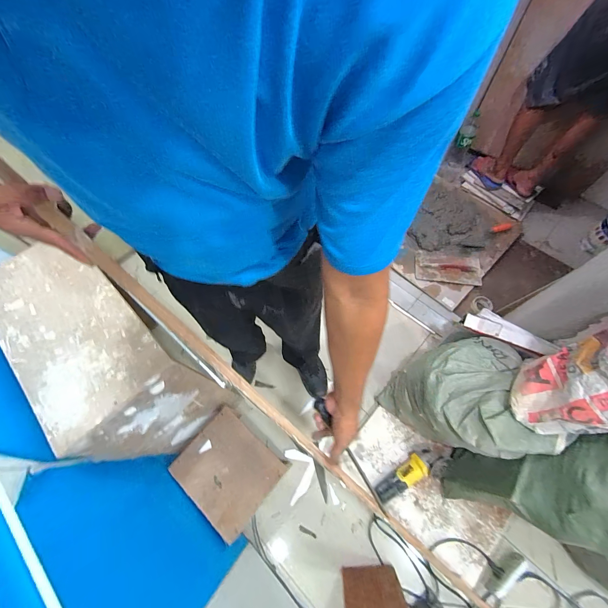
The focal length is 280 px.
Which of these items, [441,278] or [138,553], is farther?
[441,278]

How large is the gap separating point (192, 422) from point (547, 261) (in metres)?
1.786

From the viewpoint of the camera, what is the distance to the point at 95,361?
0.669m

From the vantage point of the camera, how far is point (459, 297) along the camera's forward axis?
1.350 metres

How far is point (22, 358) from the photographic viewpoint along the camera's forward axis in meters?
0.683

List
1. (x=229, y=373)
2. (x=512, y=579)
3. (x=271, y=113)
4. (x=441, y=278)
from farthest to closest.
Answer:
(x=441, y=278), (x=512, y=579), (x=229, y=373), (x=271, y=113)

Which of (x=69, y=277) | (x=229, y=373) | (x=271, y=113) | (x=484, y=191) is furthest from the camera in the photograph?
(x=484, y=191)

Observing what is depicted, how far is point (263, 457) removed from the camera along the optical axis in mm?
966

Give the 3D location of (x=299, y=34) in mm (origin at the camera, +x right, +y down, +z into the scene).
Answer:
(-2, -119, 124)

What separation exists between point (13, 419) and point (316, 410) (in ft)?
2.094

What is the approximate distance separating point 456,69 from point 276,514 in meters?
1.308

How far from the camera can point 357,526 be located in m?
1.022

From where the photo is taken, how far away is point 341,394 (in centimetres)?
48.1

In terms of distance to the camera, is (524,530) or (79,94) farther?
(524,530)

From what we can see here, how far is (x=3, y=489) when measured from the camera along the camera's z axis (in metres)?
0.488

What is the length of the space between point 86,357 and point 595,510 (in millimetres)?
1222

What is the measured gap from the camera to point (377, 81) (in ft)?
0.426

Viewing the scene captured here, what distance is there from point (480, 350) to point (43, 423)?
1.164 metres

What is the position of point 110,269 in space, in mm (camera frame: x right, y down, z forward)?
(-269, -47, 390)

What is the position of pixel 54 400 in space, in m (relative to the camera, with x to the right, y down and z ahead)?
(-0.559, 0.217, 0.629)

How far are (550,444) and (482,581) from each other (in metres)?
0.590

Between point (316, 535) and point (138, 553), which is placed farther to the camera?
point (316, 535)

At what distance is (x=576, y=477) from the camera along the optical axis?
67.8 cm
